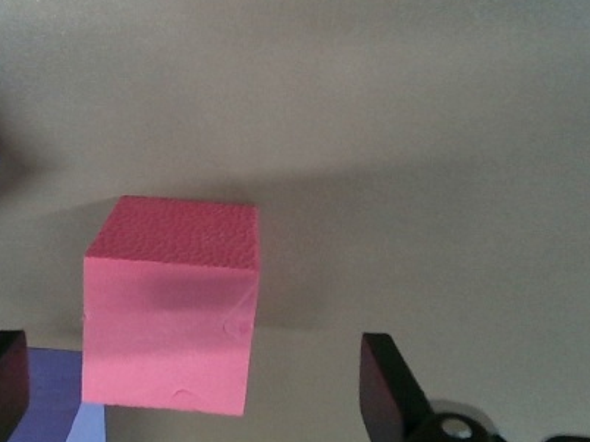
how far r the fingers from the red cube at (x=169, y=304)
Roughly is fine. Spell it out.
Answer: Three centimetres.
